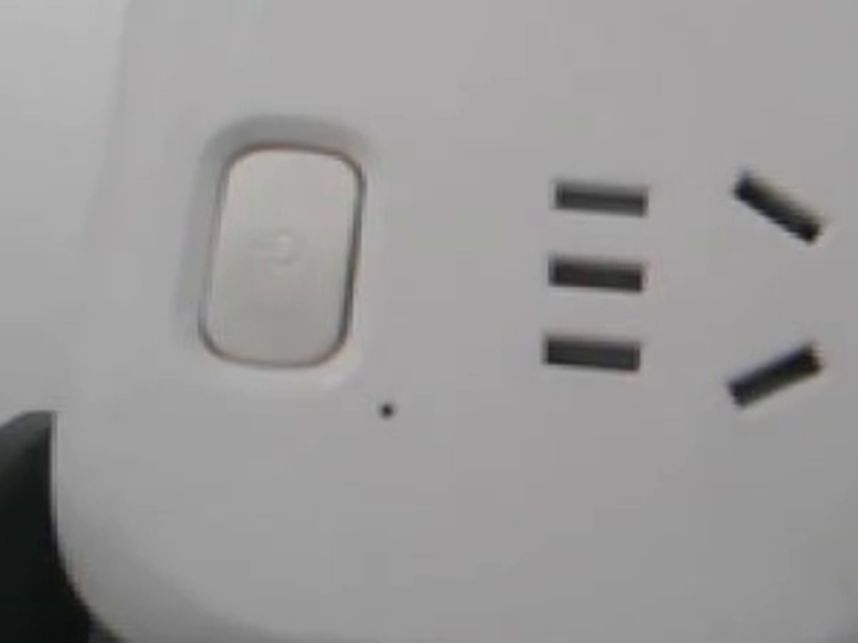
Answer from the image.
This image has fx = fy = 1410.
**Question:** Please report the distance between the lens and the power strip near (523, 354). [cm] No need to be exact.
**Answer:** 10 centimeters.

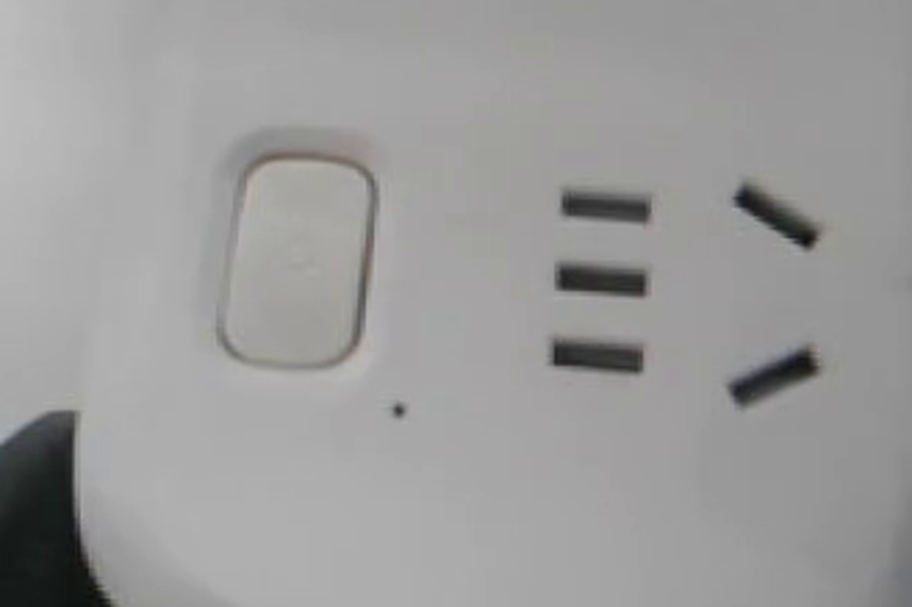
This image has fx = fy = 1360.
**Question:** Please report the distance between the lens and the switch near (297, 264). [cm] No need to be exact.
**Answer:** 10 centimeters.

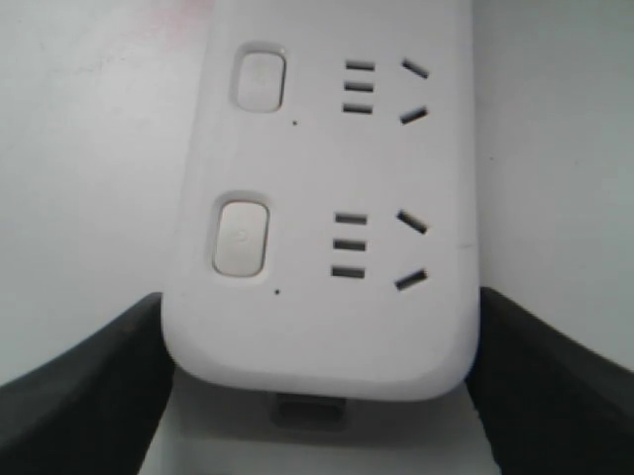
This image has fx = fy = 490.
**Question:** Please report the distance between the lens and the switch near (241, 241). [cm] No need to be exact.
**Answer:** 10 centimeters.

